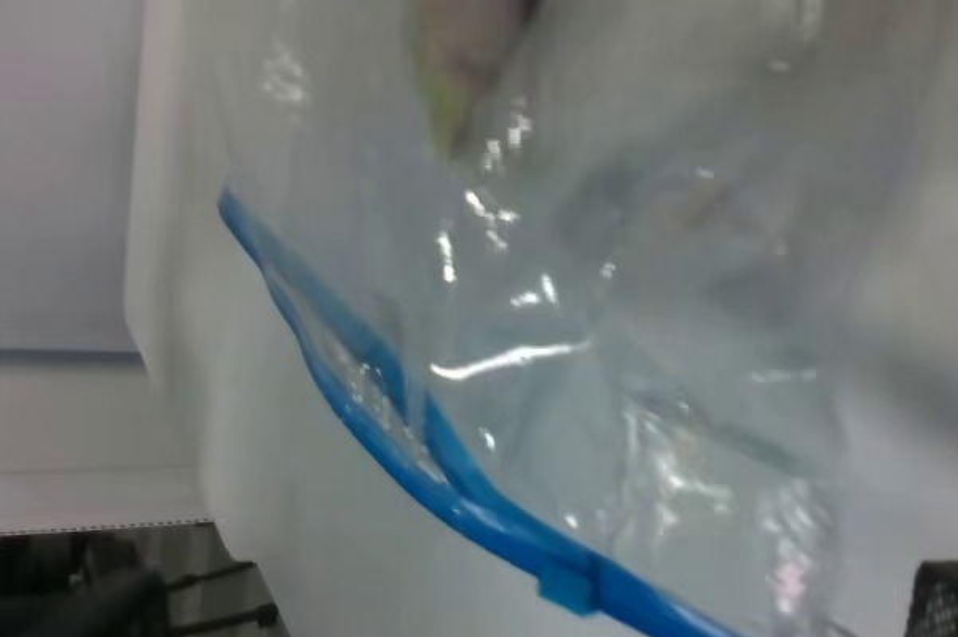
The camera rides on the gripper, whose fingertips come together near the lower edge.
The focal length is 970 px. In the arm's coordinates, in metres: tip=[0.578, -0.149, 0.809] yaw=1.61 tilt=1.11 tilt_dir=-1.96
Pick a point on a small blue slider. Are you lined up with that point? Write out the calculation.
Small blue slider: pixel (569, 588)
Spot straight below the gripper: (945, 563)
Gap right in the picture ≈ -0.033 m
Gap up in the picture ≈ -0.006 m
Picture right, in the arm's axes = (cos(yaw), sin(yaw)) = (cos(1.61), sin(1.61)) = (-0.039, 0.999)
Picture up, in the arm's axes = (-sin(yaw), cos(yaw)) = (-0.999, -0.039)
Move = gap right · picture right + gap up · picture up = -0.033 · (-0.039, 0.999) + (-0.006) · (-0.999, -0.039) = (0.007, -0.033) m
Target = tip + move = (0.578, -0.149) + (0.007, -0.033) = (0.585, -0.182) m
Distance to move = √(0.007² + (-0.033)²) = 0.034 m
Lined up (within 0.02 m)? 0.034 ≥ 0.02, so no
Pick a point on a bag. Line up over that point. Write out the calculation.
Bag: pixel (638, 319)
Spot straight below the gripper: (945, 563)
Gap right in the picture ≈ -0.078 m
Gap up in the picture ≈ 0.043 m
Picture right, in the arm's axes = (cos(yaw), sin(yaw)) = (cos(1.61), sin(1.61)) = (-0.039, 0.999)
Picture up, in the arm's axes = (-sin(yaw), cos(yaw)) = (-0.999, -0.039)
Move = gap right · picture right + gap up · picture up = -0.078 · (-0.039, 0.999) + 0.043 · (-0.999, -0.039) = (-0.040, -0.080) m
Target = tip + move = (0.578, -0.149) + (-0.040, -0.080) = (0.538, -0.229) m
Distance to move = √((-0.040)² + (-0.080)²) = 0.089 m
Lined up to begin with (within 0.02 m)? 0.089 ≥ 0.02, so no
